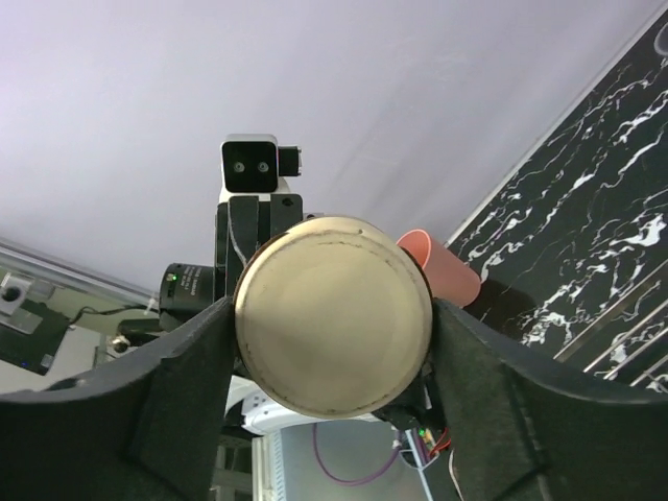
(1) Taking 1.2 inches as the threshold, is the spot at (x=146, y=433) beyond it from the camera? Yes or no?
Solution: yes
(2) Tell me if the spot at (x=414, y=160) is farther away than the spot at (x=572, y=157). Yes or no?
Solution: yes
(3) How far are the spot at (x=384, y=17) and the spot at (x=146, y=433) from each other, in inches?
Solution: 23.9
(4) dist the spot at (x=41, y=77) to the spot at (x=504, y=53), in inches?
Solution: 25.5
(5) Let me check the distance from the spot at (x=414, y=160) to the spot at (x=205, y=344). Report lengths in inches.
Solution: 24.8
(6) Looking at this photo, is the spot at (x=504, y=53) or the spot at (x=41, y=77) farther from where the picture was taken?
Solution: spot at (x=504, y=53)
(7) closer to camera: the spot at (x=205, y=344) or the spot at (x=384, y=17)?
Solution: spot at (x=205, y=344)
